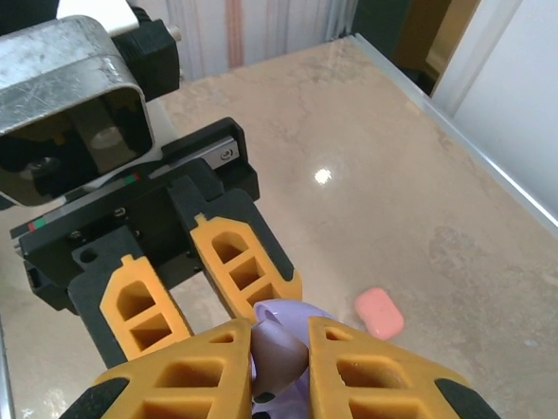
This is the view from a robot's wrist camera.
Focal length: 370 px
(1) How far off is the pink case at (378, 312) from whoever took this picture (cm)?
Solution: 44.7 cm.
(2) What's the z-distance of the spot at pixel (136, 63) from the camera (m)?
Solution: 0.099 m.
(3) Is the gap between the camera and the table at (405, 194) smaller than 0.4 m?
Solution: No.
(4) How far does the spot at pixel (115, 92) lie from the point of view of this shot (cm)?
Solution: 8.5 cm.
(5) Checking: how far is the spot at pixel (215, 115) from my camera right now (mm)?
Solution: 638 mm.
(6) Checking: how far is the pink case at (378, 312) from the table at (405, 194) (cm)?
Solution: 20.4 cm.
